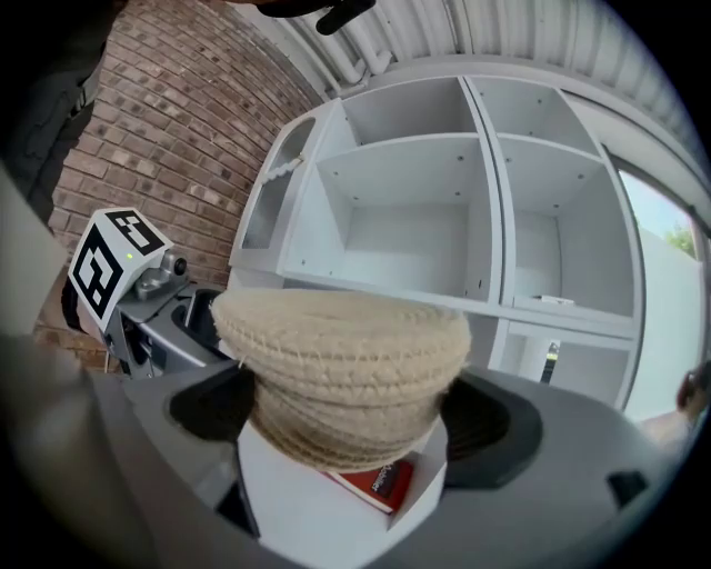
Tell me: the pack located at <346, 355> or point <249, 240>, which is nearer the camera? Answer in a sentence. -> Of the pack located at <346, 355> and point <249, 240>, the camera is closer to the pack located at <346, 355>.
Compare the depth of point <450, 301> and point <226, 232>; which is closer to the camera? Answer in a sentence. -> Comparing point <450, 301> and point <226, 232>, the smaller distance from the camera belongs to point <450, 301>.
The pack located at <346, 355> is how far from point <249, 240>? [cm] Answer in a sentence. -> The segment joining point <249, 240> and the pack located at <346, 355> has a length of 53.8 centimetres.
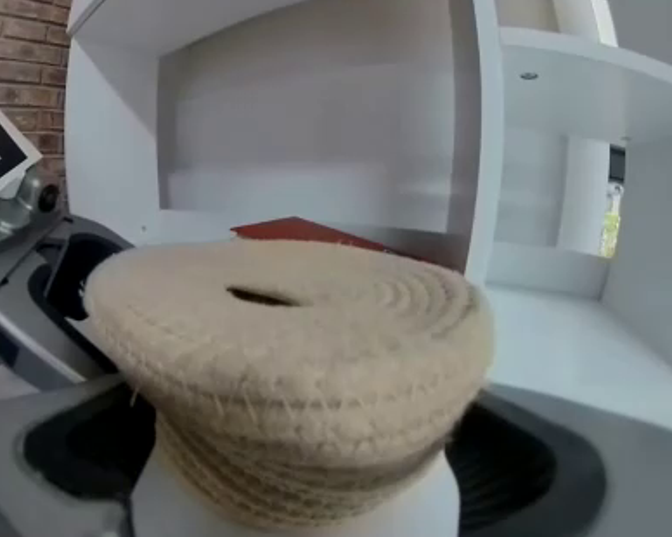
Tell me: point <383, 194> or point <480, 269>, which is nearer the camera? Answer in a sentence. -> Of point <383, 194> and point <480, 269>, the camera is closer to point <480, 269>.
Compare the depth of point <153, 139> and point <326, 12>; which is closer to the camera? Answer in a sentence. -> Comparing point <153, 139> and point <326, 12>, the smaller distance from the camera belongs to point <326, 12>.
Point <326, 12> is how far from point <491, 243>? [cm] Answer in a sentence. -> The segment joining point <491, 243> and point <326, 12> has a length of 58.9 centimetres.
